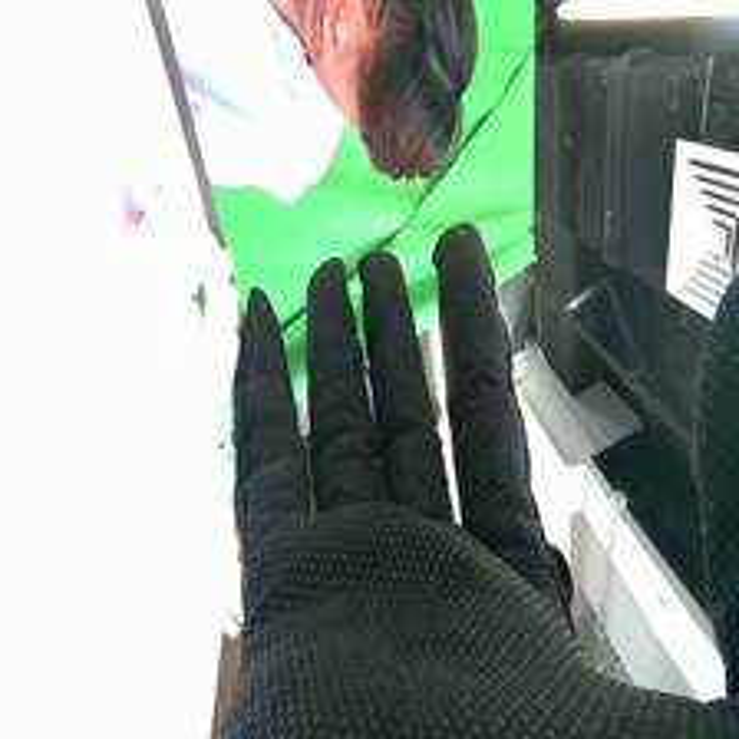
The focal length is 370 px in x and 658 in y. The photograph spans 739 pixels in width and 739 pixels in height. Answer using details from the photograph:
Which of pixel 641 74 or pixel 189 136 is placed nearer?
pixel 189 136

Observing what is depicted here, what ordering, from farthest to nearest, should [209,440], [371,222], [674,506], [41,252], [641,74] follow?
[674,506]
[641,74]
[371,222]
[209,440]
[41,252]

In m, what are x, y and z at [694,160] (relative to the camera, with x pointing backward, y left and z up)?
(-1.740, -1.513, 0.548)

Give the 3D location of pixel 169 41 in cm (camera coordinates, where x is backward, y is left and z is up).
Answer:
(-42.7, 23.5, 21.2)

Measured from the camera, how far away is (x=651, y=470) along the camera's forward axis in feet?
9.198

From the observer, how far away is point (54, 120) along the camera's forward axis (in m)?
0.220

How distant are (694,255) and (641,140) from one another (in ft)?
1.394

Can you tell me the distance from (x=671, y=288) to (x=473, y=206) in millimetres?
1332

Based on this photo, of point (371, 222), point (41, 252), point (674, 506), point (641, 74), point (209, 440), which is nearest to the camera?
point (41, 252)

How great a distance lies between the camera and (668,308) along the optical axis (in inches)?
88.30

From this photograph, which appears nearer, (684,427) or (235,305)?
(235,305)

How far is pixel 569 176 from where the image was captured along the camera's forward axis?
8.127 feet

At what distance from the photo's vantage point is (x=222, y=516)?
1.148 ft

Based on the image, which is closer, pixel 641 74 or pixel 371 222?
pixel 371 222

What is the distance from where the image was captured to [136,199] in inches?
10.80

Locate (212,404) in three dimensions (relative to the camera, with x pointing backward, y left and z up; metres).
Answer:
(-0.365, 0.157, -0.021)

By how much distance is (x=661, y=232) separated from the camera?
196.0cm

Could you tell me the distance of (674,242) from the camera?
74.92 inches

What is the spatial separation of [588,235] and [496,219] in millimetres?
1349

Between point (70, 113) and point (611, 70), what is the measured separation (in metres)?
2.504

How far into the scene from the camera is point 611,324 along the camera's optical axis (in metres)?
2.659

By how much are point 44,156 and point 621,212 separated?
258.5 cm

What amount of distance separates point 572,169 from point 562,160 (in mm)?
93
